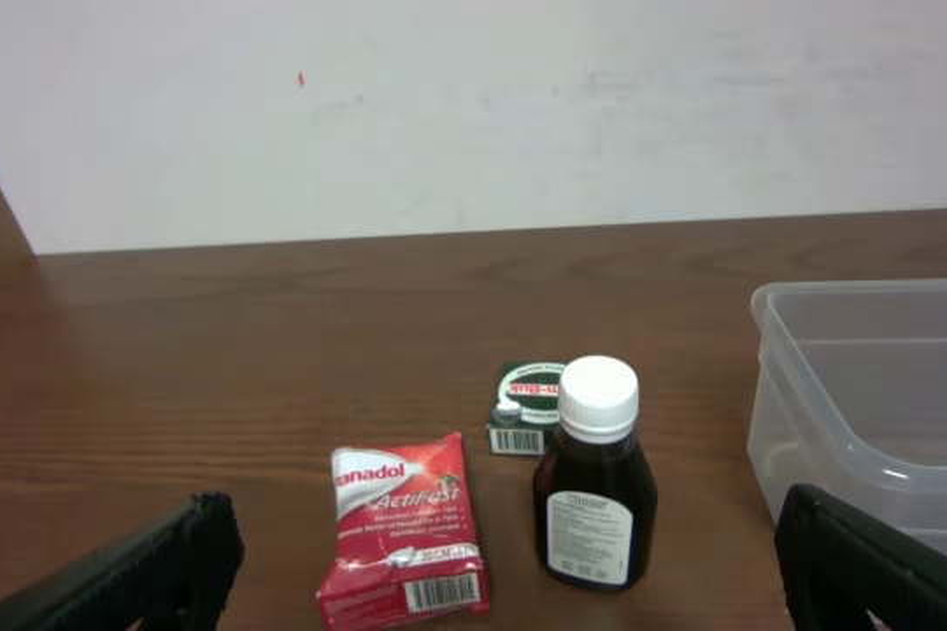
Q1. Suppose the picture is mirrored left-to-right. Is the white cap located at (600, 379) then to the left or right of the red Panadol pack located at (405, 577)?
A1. Left

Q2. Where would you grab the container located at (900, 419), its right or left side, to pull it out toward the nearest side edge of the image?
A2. Right

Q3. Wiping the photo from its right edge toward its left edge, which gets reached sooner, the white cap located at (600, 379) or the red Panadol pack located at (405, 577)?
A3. The white cap

